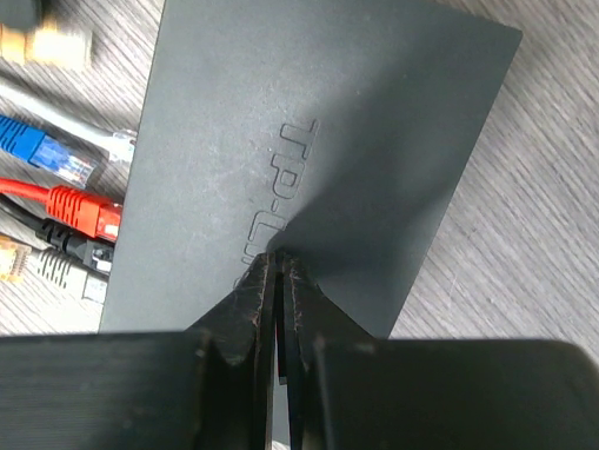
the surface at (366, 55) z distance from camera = 128 millimetres
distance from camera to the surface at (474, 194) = 161 millimetres
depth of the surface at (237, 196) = 146 millimetres
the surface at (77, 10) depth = 159 millimetres
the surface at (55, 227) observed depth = 172 millimetres
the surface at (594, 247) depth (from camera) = 162 millimetres
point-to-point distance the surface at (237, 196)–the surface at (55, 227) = 78 millimetres
